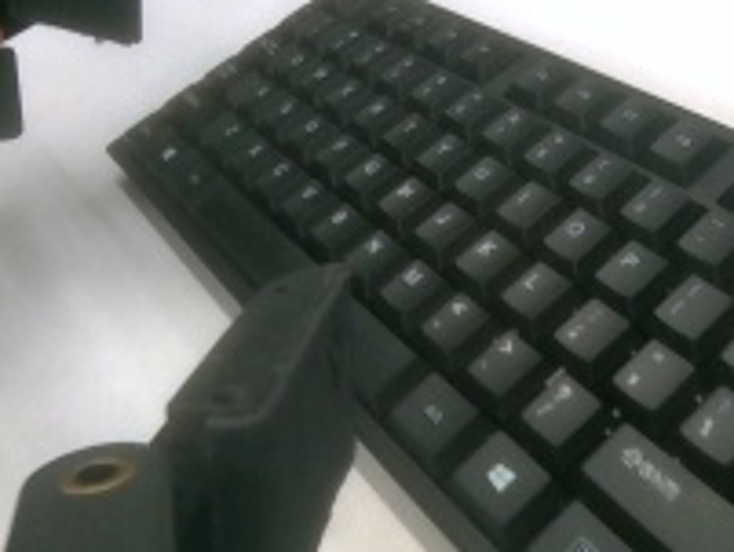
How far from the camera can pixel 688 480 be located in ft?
0.484

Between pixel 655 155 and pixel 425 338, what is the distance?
0.079 m

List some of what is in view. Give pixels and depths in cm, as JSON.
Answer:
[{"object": "keys", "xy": [575, 378], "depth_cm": 17.7}]

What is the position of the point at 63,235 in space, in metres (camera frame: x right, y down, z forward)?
(-0.113, -0.015, 0.322)

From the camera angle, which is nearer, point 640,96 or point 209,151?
point 640,96

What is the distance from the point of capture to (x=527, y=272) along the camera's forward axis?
19.6 centimetres

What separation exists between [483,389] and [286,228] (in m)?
0.098

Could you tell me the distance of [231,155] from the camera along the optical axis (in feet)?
0.928

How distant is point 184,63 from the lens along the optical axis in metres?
0.384

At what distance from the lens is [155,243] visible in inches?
11.71

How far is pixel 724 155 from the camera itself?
198mm

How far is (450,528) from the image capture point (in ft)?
0.548

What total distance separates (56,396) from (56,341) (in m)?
0.024

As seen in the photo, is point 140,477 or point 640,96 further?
point 640,96

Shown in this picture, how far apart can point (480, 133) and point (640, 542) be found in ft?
0.430

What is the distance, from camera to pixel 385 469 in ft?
0.608

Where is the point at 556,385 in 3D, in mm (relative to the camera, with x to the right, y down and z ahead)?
(42, 24, 172)

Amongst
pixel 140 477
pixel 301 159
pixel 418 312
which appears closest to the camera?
pixel 140 477
